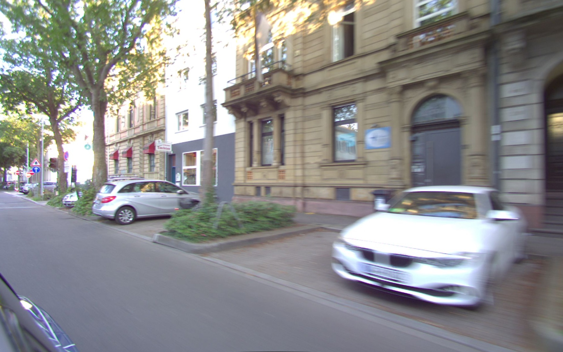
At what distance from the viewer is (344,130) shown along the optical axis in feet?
38.8

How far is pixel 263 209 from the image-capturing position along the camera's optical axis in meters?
8.32

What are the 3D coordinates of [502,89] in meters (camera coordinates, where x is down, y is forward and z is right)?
(-2.18, 7.73, 5.96)

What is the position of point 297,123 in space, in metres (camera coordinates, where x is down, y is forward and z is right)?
(-2.14, 12.57, 0.87)

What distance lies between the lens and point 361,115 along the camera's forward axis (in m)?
10.6

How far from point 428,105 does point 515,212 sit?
20.2 feet

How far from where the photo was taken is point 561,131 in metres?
8.00

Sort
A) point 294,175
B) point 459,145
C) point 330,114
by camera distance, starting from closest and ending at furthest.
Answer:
point 459,145 < point 330,114 < point 294,175

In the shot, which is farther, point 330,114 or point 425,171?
point 330,114

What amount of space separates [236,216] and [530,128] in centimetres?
750

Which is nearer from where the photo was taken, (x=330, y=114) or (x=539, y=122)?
(x=539, y=122)

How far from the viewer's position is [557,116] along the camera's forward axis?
8.06 metres

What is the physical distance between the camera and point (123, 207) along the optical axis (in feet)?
33.6

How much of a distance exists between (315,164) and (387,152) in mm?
3059

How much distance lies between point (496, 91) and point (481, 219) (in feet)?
18.6

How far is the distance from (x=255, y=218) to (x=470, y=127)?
6.55 m

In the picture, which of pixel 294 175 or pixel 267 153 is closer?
pixel 294 175

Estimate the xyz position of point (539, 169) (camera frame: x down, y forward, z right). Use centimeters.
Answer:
(-13, 701, 628)

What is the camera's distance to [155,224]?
10270 mm

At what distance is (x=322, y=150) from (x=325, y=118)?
4.08ft

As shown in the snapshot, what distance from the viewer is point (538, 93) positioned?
7.04 metres

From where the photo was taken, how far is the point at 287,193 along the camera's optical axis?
12696 millimetres

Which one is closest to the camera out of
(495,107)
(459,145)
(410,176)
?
(495,107)
